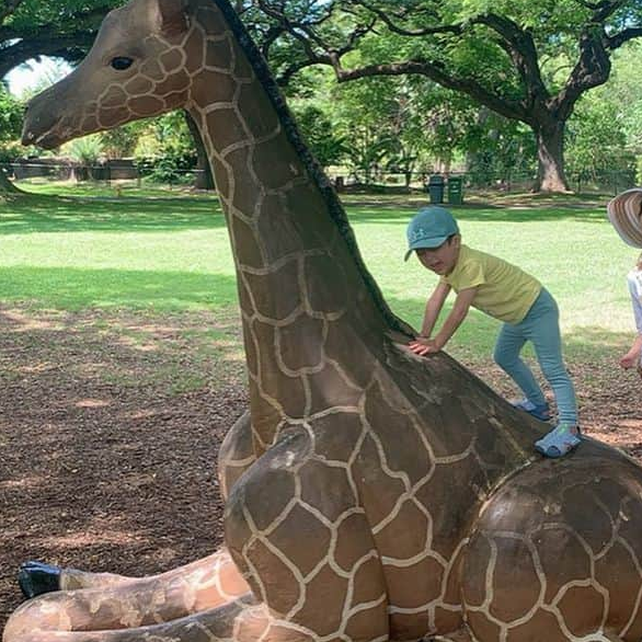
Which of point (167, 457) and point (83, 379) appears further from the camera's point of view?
point (83, 379)

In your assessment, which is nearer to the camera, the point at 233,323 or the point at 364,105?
the point at 233,323

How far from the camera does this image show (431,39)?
99.6 ft

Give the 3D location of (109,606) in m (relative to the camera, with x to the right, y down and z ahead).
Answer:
(-0.70, 0.95, 3.58)

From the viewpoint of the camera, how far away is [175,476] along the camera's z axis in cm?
605

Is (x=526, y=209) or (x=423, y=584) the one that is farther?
(x=526, y=209)

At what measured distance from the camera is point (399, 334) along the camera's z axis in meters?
3.57

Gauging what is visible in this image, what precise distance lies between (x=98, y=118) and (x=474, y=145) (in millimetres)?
37192

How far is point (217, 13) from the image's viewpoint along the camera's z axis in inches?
134

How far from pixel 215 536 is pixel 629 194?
2.56 m

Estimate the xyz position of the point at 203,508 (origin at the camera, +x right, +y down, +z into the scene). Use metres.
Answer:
(-0.60, 0.96, 5.48)

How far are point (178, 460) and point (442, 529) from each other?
3265 mm

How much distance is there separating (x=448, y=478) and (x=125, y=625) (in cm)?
118

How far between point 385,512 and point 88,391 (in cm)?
520

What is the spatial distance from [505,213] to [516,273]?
23.2 metres

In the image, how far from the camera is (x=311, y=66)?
35.3 metres

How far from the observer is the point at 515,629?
3.28m

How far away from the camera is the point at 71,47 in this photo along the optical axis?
28.6 metres

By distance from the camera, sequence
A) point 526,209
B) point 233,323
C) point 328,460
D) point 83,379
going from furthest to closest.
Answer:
point 526,209 → point 233,323 → point 83,379 → point 328,460

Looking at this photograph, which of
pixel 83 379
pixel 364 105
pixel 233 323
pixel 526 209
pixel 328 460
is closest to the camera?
pixel 328 460

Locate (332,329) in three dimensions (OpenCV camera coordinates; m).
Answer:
(0.04, 0.03, 3.40)

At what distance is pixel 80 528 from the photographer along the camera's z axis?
5188mm

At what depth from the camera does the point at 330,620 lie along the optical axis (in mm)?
3237
